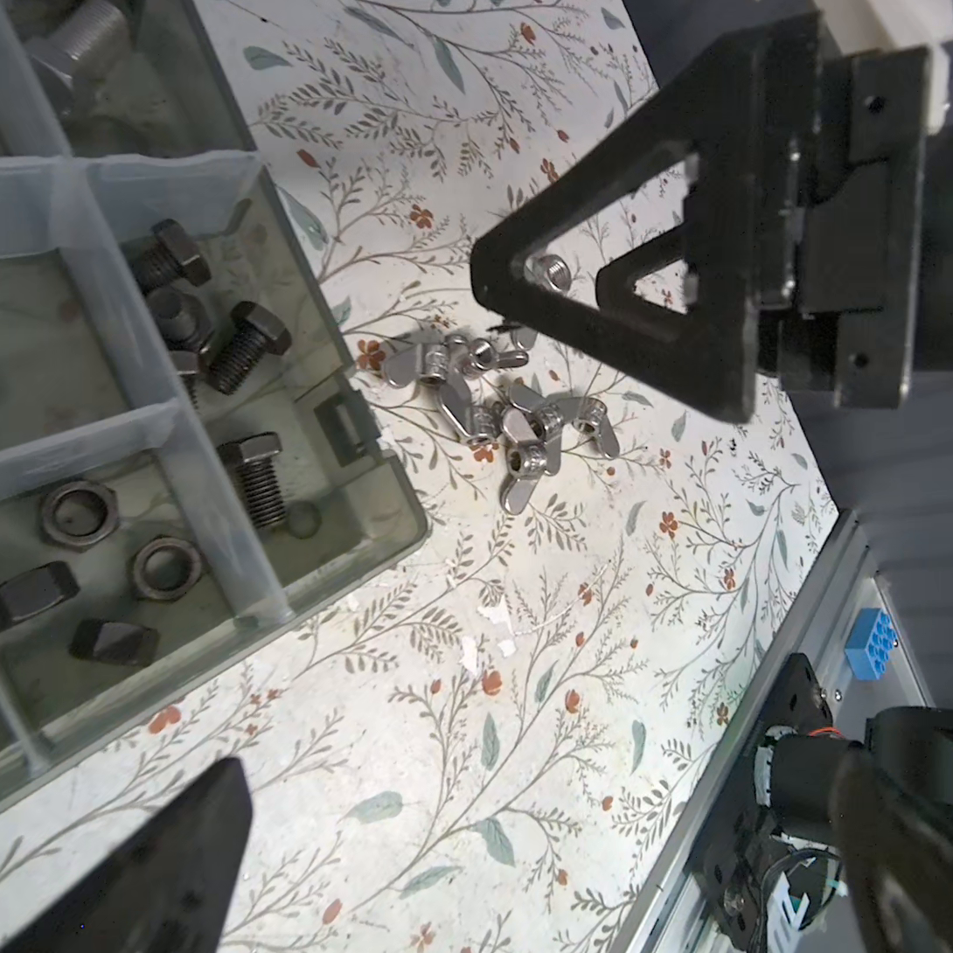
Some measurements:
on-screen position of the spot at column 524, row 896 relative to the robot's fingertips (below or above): Below
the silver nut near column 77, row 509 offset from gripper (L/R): Left: 16 cm
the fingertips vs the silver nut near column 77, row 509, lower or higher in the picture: Lower
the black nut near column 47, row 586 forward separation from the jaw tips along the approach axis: 8 cm
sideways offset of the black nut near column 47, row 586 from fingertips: Left: 15 cm
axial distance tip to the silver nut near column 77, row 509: 11 cm
